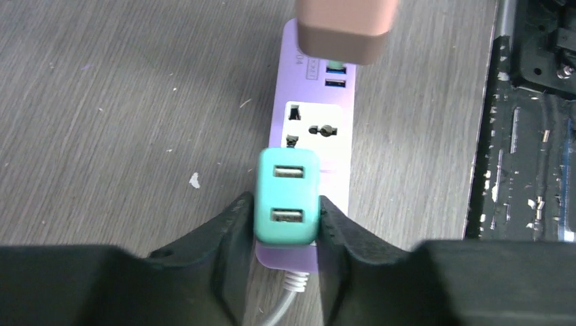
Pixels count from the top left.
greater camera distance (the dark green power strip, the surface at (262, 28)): Dark green power strip not visible.
the teal two-port plug distance to camera: 11.8 cm.
rose-pink plug (x, y): (346, 27)
socket (x, y): (316, 129)
